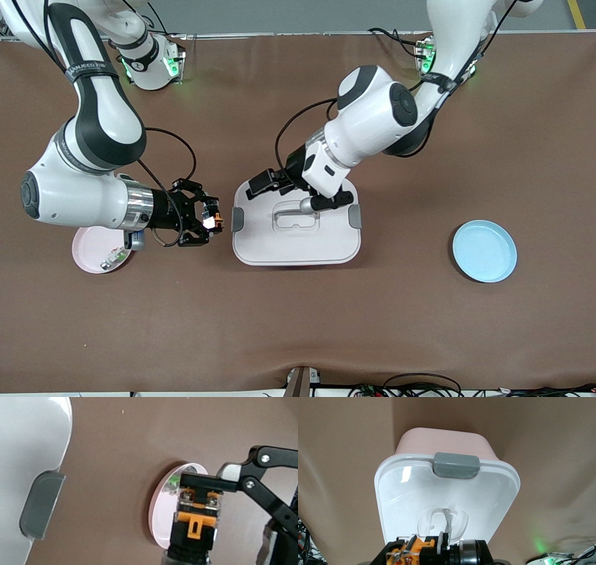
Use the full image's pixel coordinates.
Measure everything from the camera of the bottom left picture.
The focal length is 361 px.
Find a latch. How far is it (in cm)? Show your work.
Pixel: (41, 505)
Edges: (28, 538), (52, 471)
Size in pixels = √((52 − 28)² + (538 − 471)²) = 71 px
Actual size ≈ 6.4 cm
Depth = focal length × actual size ÷ size in pixels = 361 × 6.4 ÷ 71 = 32.5 cm
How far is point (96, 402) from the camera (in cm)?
53.4
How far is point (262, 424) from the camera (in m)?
0.90
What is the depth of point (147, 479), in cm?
65.8
